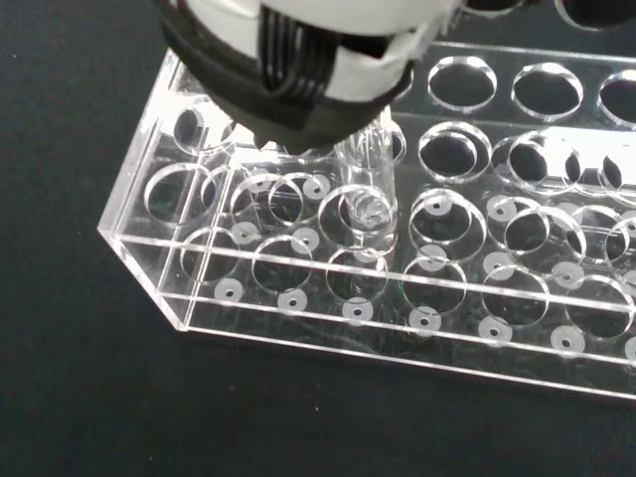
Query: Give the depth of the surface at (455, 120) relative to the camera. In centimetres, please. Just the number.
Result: 18.1
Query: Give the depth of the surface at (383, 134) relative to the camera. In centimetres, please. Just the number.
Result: 17.2
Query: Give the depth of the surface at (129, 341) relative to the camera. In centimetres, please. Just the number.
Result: 22.2
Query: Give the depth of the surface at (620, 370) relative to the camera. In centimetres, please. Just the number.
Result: 20.4
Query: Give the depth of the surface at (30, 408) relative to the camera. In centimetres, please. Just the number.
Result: 21.3
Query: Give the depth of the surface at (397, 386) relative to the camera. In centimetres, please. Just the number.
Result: 20.8
